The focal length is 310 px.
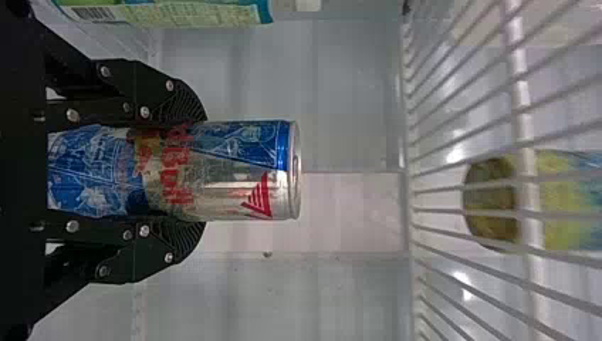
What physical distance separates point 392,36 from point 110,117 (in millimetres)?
317

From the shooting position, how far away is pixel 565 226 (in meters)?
0.155

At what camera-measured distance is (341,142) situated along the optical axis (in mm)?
336

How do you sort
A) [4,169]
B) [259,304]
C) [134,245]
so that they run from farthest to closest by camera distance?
[259,304], [134,245], [4,169]

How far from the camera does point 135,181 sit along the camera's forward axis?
14.7cm

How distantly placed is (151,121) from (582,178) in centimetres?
18.2

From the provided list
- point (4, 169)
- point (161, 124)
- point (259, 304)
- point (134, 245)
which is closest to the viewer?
point (4, 169)

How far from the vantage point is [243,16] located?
0.692 feet

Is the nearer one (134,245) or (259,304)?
(134,245)

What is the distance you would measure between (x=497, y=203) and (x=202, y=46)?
33.2 cm

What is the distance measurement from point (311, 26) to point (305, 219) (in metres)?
0.218

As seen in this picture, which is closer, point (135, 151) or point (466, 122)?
point (135, 151)

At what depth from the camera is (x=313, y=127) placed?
339 millimetres

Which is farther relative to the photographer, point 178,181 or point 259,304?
point 259,304

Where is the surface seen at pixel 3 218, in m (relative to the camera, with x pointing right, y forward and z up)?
(-0.077, 0.078, -0.012)

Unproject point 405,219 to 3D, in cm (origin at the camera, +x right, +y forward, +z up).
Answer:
(10.3, 32.0, -5.2)

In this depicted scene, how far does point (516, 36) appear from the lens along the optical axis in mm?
160

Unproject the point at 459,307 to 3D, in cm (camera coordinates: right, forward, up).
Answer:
(10.9, 21.8, -9.9)

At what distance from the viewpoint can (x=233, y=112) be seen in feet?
1.131

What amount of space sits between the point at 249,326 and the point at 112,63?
0.290 m

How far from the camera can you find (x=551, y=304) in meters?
0.328

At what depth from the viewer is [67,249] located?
11.0cm

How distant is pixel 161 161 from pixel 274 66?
234mm
